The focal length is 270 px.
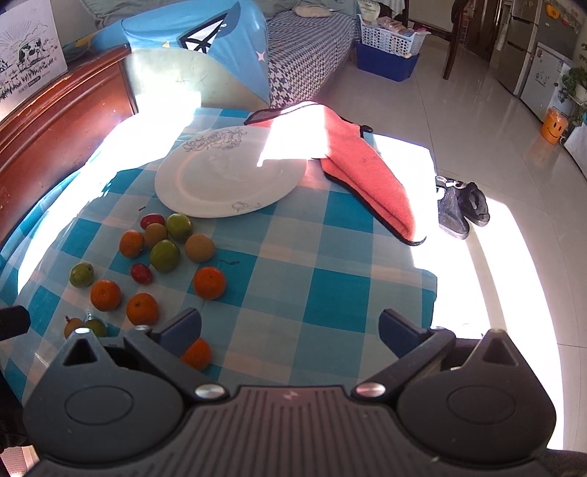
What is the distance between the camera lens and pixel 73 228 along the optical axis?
0.306 m

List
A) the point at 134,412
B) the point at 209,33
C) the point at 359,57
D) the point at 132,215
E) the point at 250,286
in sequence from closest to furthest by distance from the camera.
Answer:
1. the point at 134,412
2. the point at 250,286
3. the point at 132,215
4. the point at 209,33
5. the point at 359,57

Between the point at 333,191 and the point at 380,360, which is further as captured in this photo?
the point at 333,191

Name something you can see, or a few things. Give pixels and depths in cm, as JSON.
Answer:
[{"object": "red-orange cloth", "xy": [361, 165], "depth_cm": 31.0}, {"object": "orange", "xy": [198, 354], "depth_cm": 19.7}]

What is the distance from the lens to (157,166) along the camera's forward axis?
1.246 ft

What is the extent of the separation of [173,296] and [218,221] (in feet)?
0.326

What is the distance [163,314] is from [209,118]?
384mm

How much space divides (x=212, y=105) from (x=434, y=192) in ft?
1.451

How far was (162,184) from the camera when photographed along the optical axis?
0.329m

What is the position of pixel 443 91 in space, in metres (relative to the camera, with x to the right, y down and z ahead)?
(1.081, -1.089, 1.460)

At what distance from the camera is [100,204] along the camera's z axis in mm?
329

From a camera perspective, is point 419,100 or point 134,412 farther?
point 419,100

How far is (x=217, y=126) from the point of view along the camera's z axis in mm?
451

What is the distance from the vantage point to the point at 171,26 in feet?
1.145

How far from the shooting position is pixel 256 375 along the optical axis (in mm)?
212

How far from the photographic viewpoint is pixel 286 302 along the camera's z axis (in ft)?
0.819

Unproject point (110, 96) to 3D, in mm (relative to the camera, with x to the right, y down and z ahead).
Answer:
(-377, -316, 419)

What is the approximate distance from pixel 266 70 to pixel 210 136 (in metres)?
0.175
